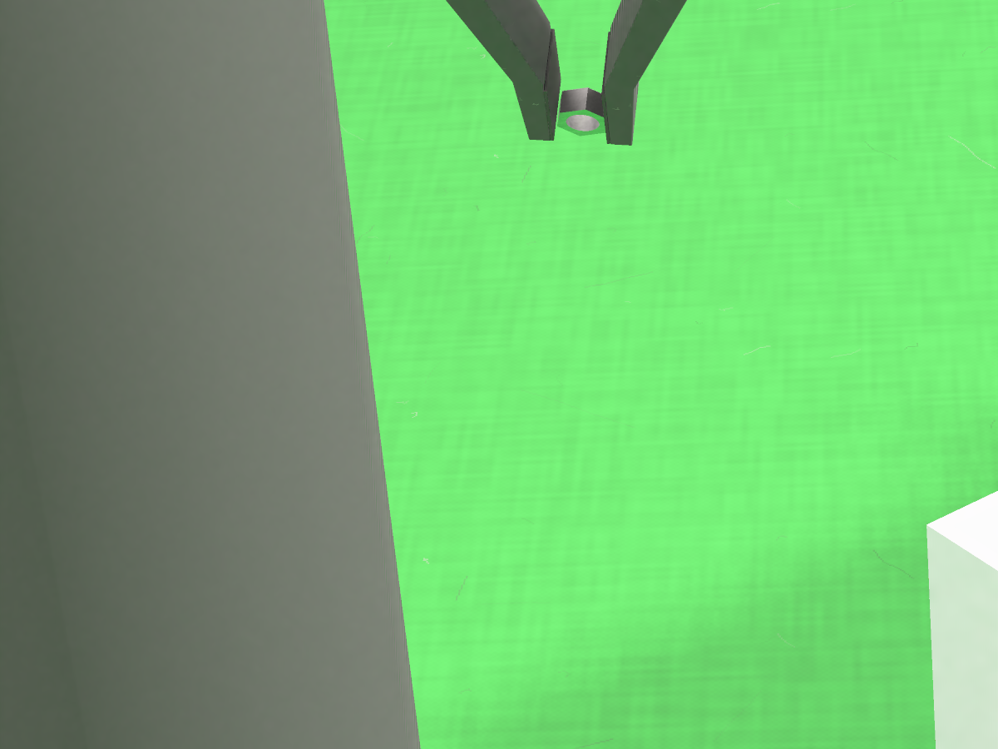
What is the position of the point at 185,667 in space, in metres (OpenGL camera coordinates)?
(-0.033, -0.031, -0.369)

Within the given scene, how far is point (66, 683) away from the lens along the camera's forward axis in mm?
368

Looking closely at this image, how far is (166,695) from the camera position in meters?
0.370

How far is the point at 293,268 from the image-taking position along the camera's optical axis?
36.1cm

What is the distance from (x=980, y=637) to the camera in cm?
95.7

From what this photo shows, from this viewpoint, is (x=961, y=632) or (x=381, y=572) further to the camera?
(x=961, y=632)

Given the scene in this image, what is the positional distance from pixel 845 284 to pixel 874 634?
229 mm

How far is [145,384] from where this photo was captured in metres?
0.353

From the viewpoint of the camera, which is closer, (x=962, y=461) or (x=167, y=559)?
(x=167, y=559)

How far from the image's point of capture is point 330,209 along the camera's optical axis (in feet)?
1.200

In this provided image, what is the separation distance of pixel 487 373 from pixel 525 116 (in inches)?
15.41

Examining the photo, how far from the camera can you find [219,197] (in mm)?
349

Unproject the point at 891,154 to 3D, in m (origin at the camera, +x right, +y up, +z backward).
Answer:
(0.158, 0.088, -1.407)

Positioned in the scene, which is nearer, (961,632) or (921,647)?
(961,632)

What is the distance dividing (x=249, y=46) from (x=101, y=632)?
6.4cm

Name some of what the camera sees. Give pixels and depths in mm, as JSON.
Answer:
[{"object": "nut", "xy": [581, 111], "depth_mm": 910}]

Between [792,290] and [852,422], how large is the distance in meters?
0.098

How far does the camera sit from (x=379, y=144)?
1458mm
